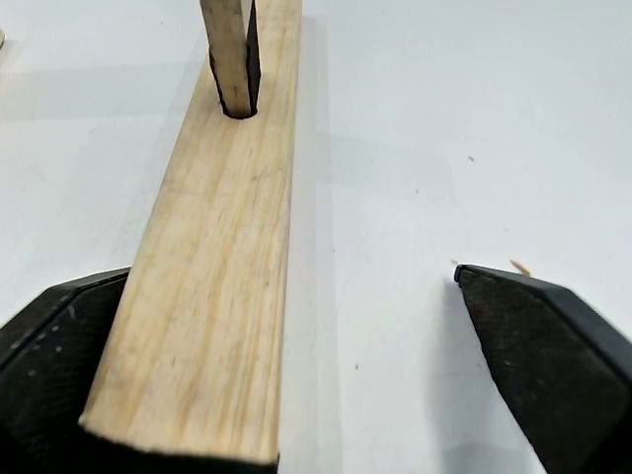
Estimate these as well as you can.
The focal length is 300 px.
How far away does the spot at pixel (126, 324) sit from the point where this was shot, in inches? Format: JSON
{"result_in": 2.6}
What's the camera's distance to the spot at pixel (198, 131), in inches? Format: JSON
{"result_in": 3.7}
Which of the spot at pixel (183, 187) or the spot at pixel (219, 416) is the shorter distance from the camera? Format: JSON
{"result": "spot at pixel (219, 416)"}
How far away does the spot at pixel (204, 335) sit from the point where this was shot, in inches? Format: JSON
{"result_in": 2.6}
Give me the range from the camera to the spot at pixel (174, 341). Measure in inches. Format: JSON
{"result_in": 2.6}
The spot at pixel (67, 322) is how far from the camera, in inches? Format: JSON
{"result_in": 2.6}
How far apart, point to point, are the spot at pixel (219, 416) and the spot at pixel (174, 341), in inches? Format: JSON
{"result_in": 0.7}
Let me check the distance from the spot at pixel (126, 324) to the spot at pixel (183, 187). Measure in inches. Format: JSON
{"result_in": 1.5}
